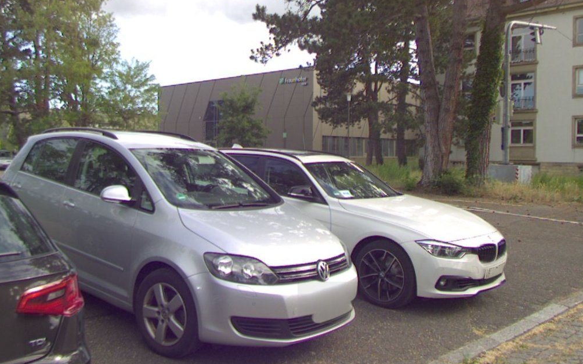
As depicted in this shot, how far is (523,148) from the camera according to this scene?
46.2 m

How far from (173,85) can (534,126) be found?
4516 cm

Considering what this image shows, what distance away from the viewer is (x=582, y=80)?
143 feet

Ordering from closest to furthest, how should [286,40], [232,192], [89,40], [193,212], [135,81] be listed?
1. [193,212]
2. [232,192]
3. [286,40]
4. [89,40]
5. [135,81]

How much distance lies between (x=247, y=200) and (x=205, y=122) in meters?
66.8

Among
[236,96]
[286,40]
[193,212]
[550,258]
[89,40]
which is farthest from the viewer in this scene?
[236,96]

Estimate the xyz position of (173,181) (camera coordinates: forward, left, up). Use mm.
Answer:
(5958, 1248, 5)

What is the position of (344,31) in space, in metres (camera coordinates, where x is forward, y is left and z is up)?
(15.31, -1.35, 3.83)

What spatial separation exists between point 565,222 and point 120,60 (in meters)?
36.0

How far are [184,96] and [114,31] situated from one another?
3166cm

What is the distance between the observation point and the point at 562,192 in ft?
61.9

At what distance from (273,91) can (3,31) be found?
1144 inches

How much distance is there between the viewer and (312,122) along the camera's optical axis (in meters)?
59.5

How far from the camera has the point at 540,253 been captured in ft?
30.0

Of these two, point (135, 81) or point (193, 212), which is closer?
point (193, 212)

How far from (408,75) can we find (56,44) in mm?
27269

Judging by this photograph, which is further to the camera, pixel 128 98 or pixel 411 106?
pixel 411 106

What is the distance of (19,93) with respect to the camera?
43.0 metres

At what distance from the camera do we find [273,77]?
62769mm

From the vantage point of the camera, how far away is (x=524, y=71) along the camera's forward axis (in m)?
49.0

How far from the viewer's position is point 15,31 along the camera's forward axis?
43.9 metres

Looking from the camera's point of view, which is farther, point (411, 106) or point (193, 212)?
point (411, 106)

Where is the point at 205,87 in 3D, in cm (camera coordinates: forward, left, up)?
(7027, 1079, 1129)
